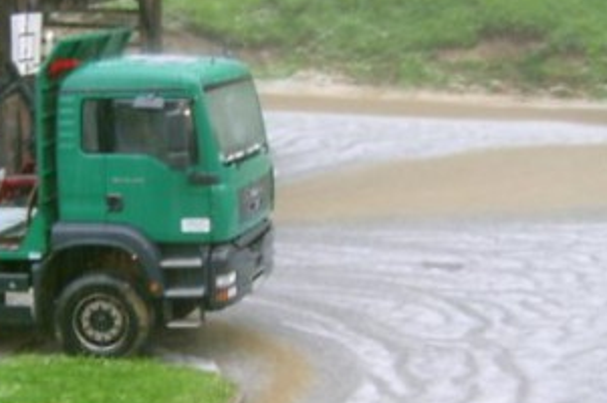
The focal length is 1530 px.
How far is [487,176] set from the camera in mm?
21572

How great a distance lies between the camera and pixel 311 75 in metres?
31.6

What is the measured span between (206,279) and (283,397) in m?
1.12

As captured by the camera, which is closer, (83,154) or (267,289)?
(83,154)

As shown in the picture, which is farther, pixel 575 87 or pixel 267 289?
pixel 575 87

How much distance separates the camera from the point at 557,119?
2758 cm

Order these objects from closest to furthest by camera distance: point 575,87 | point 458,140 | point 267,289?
point 267,289 < point 458,140 < point 575,87

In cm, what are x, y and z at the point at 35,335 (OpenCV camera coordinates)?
(-230, 115, 1298)

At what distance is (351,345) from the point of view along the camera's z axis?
42.6 ft

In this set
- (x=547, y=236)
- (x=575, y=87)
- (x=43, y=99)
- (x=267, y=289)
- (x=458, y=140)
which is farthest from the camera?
(x=575, y=87)

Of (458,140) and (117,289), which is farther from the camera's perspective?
(458,140)

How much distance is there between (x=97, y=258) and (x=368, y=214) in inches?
282

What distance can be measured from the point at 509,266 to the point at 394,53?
1649 cm

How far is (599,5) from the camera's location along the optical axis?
111ft

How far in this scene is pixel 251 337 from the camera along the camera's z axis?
13.2m

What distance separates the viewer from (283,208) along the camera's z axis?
62.6ft

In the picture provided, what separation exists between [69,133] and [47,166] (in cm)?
33

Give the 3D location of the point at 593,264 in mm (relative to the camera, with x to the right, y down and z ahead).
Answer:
(3063, 675, 16268)

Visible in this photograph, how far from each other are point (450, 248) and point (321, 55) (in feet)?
52.3

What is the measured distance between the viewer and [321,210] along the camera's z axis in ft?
62.4

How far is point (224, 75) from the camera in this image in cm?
1220

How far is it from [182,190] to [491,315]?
373cm

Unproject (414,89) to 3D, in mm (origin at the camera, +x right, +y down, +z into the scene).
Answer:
(2215, -2235, 30859)
